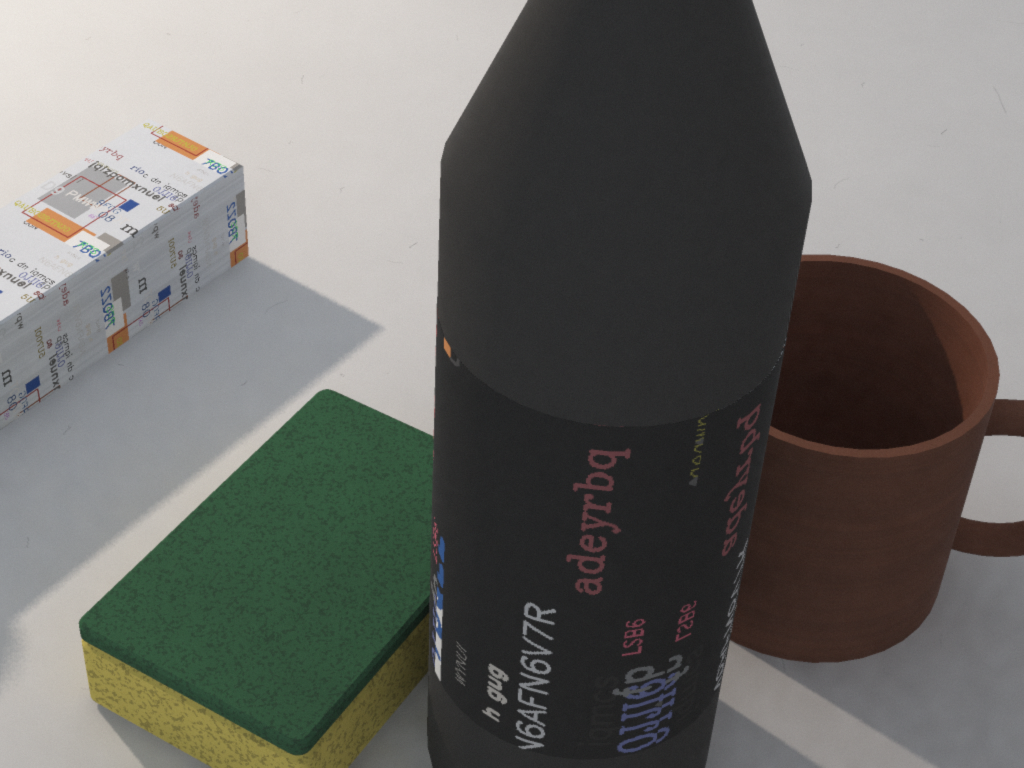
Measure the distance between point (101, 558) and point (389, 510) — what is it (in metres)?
0.091

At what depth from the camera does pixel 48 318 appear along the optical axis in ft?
1.901

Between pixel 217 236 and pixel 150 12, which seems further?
pixel 150 12

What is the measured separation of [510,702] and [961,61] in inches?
16.96

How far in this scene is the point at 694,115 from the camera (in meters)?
0.346

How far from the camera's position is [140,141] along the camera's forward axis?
63.5 centimetres

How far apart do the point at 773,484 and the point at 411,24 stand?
352mm

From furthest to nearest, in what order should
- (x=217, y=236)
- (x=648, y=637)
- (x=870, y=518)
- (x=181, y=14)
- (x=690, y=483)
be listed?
(x=181, y=14), (x=217, y=236), (x=870, y=518), (x=648, y=637), (x=690, y=483)

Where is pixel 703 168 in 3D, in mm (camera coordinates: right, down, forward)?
(36, -40, 350)

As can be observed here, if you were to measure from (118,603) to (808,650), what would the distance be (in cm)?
19.0

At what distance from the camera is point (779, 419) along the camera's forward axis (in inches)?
22.71

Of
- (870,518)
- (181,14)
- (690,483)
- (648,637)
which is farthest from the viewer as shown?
(181,14)

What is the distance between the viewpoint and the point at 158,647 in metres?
0.482

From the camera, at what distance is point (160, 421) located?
59.1cm

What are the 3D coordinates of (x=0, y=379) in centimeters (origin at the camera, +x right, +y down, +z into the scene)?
(-15.6, -0.1, 57.3)

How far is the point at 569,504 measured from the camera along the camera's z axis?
39.5cm

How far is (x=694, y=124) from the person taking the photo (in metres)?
0.346

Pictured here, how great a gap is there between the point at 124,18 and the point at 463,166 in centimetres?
43.9

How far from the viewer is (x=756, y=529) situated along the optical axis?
503mm

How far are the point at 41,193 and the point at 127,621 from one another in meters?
0.183

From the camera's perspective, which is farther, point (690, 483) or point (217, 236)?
point (217, 236)

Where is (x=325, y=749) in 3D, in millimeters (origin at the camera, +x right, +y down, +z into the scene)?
(-47, 93, 475)

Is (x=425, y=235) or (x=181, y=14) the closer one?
(x=425, y=235)
